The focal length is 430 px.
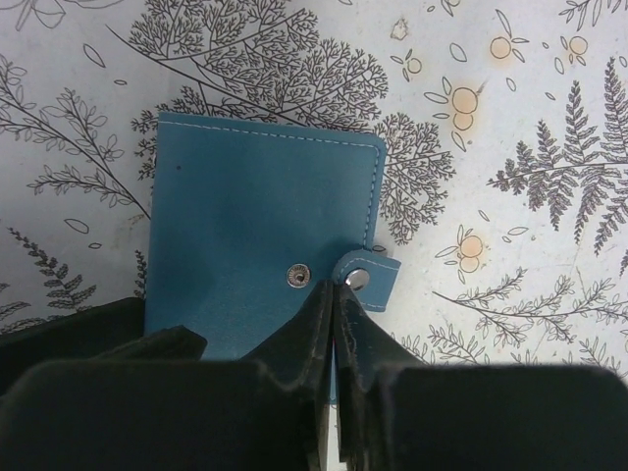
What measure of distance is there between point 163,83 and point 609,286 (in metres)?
0.21

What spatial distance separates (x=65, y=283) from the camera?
0.16m

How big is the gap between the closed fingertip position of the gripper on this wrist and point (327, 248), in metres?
0.02

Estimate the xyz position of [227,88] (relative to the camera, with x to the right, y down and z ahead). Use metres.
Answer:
(-0.031, -0.052, 0.153)

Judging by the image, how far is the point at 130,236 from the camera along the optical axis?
0.16 m

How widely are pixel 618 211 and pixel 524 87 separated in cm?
7.3

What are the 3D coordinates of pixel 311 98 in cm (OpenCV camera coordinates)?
(-0.1, -5.0, 15.7)

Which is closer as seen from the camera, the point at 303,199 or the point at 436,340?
the point at 303,199

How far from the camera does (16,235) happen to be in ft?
0.51

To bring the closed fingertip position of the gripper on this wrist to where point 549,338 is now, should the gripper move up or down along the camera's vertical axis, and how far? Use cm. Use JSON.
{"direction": "down", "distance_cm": 2.8}

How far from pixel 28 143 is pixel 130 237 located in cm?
4.5

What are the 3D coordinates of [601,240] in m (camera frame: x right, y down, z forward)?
(0.130, 0.002, 0.184)

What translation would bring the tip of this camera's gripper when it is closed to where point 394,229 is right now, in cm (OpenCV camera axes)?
(2.6, -2.3, 2.2)

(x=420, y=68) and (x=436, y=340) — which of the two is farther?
(x=436, y=340)

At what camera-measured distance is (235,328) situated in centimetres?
15.5

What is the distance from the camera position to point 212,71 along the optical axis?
0.15 metres

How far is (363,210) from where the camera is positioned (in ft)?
0.49

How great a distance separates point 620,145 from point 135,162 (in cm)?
19.7

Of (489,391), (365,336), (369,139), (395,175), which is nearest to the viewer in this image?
(489,391)

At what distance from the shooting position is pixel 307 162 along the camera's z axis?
0.14m

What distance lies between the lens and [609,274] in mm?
188

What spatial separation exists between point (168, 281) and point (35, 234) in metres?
0.05

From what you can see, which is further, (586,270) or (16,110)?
(586,270)

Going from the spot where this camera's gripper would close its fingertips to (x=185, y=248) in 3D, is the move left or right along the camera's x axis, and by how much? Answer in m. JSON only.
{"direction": "left", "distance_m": 0.050}

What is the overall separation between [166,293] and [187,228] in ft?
0.08

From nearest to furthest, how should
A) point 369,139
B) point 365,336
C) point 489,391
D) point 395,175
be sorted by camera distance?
1. point 489,391
2. point 365,336
3. point 369,139
4. point 395,175

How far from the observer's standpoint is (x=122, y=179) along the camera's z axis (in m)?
0.16
